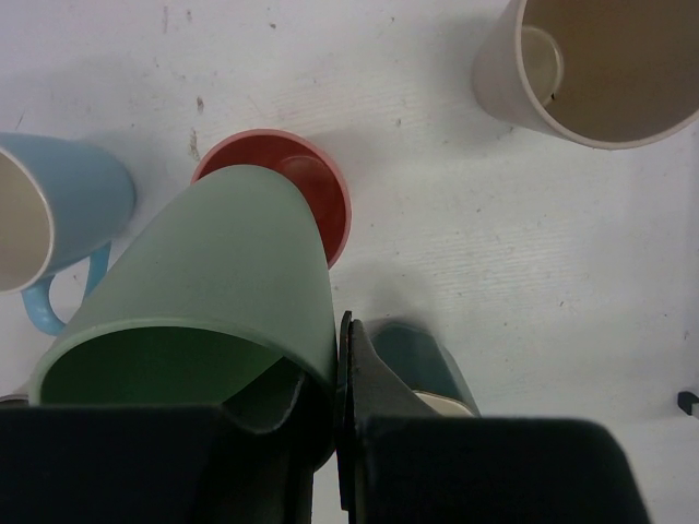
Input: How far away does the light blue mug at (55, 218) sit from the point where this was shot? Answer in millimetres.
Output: 210
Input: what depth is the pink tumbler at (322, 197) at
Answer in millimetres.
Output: 288
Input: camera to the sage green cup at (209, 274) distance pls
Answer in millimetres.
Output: 103
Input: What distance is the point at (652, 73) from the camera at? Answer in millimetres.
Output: 192
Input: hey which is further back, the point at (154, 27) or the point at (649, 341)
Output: point at (649, 341)
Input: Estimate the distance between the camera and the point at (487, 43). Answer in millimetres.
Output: 228
